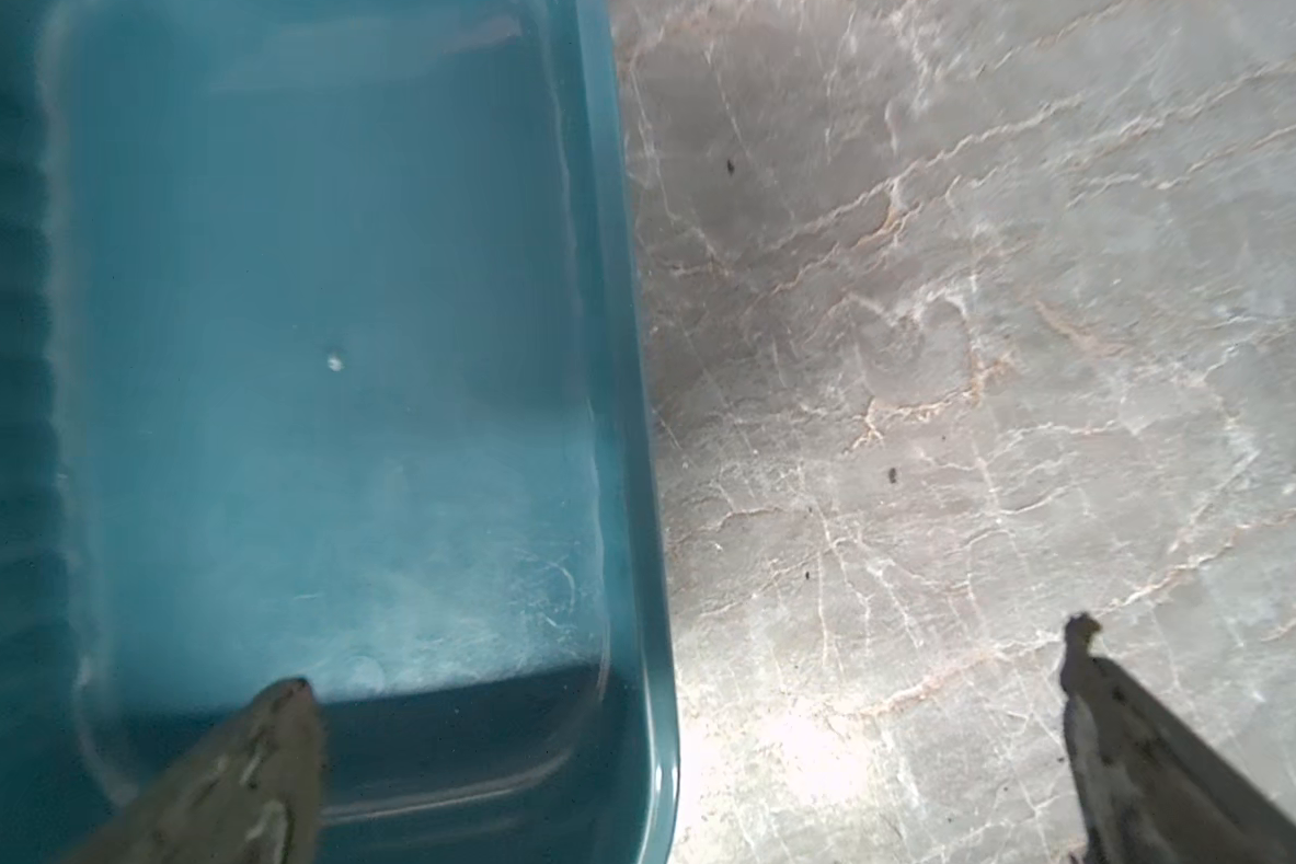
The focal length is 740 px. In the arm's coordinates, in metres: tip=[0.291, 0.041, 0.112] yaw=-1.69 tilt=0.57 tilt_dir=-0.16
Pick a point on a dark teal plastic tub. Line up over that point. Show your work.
Dark teal plastic tub: pixel (170, 354)
Where the gripper would land: (684, 653)
Error right in the picture ≈ -0.136 m
Error up in the picture ≈ 0.054 m
Picture right, in the arm's axes = (cos(yaw), sin(yaw)) = (cos(-1.69), sin(-1.69)) = (-0.119, -0.993)
Picture up, in the arm's axes = (-sin(yaw), cos(yaw)) = (0.993, -0.119)
Move = error right * picture right + error up * picture up = -0.136 * (-0.119, -0.993) + 0.054 * (0.993, -0.119) = (0.070, 0.129) m
New position = tip + move = (0.291, 0.041) + (0.070, 0.129) = (0.361, 0.170) m
Length of the move = sqrt(0.070^2 + 0.129^2) = 0.147 m
Lined up before the move (within 0.02 m)? 0.147 >= 0.02, so no
